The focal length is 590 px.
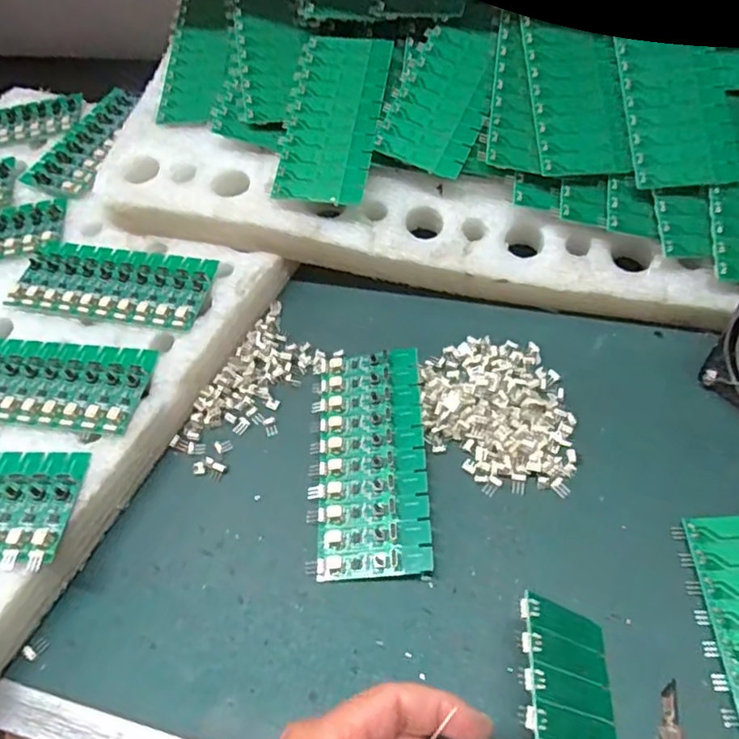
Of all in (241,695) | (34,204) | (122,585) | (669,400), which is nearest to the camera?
(241,695)

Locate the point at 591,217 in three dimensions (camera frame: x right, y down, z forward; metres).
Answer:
(0.143, -0.097, 0.378)

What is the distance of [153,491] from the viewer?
1.173 feet

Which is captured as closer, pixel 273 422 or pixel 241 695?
pixel 241 695

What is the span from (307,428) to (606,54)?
32.2 centimetres

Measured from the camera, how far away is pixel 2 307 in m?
0.41

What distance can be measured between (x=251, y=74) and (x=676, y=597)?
432 millimetres

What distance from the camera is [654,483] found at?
1.086 feet

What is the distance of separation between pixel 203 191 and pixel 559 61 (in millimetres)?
261

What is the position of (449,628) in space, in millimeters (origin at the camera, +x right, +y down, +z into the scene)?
(40, 131, 297)

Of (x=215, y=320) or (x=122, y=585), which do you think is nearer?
(x=122, y=585)

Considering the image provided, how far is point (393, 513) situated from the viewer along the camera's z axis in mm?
322

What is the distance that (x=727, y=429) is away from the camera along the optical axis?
1.134ft

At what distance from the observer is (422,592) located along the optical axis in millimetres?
308

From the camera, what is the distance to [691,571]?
299mm

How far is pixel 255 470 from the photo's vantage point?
358 mm

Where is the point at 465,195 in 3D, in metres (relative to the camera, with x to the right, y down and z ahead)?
(0.067, -0.122, 0.411)

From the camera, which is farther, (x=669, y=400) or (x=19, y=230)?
(x=19, y=230)

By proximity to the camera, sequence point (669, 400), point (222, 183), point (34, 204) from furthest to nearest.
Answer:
point (34, 204)
point (222, 183)
point (669, 400)

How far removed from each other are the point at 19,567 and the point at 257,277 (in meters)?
0.22

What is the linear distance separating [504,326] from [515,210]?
3.16 inches

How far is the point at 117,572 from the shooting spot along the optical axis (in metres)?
0.33

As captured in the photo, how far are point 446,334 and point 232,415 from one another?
0.15 meters
